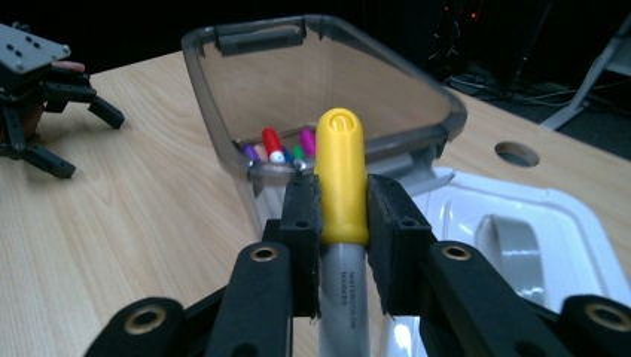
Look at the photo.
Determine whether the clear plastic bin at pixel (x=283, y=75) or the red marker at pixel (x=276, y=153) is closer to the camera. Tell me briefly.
The red marker, I think.

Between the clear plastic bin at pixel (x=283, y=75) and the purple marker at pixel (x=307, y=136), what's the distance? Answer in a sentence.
It's about 8.5 cm.

